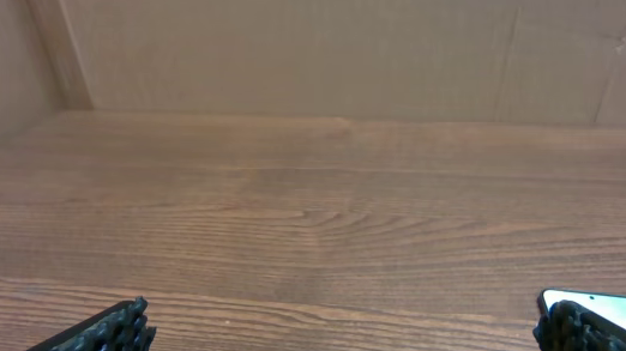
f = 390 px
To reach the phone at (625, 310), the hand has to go right.
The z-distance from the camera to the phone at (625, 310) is 28.5 cm.
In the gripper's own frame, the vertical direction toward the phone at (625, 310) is down.
